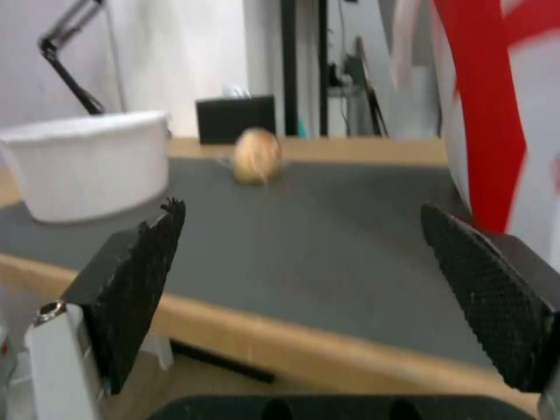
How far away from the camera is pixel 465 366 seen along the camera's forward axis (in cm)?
17.8

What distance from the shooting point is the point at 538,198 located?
17.6 cm

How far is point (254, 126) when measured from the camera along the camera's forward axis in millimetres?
781

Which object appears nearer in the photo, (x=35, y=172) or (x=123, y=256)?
(x=123, y=256)

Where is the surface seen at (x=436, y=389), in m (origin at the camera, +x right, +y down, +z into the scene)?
(0.097, 0.085, 0.176)

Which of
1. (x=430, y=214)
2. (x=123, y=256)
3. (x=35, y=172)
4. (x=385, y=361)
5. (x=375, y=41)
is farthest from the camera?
(x=375, y=41)

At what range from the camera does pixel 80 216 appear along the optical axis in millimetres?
387

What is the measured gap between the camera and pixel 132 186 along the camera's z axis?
405 millimetres

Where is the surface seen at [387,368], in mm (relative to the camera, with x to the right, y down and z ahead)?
(70, 80, 187)

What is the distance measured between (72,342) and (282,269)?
22.1 cm

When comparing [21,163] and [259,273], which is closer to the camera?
[259,273]

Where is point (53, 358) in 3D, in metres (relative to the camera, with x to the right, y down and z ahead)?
(-0.049, 0.025, 0.061)

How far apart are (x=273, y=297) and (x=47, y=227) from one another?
1.220 ft

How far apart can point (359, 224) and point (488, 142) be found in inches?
6.31

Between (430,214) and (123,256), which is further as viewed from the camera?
(430,214)

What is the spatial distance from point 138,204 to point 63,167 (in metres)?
0.099

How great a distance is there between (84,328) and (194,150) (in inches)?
30.21

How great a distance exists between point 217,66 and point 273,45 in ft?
0.790

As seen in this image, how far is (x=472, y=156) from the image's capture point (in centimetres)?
21.5

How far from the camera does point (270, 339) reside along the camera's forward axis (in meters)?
0.219

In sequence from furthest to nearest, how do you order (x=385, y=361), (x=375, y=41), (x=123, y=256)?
(x=375, y=41) > (x=385, y=361) > (x=123, y=256)

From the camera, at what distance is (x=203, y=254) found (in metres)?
0.313

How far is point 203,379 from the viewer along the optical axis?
47.40 inches
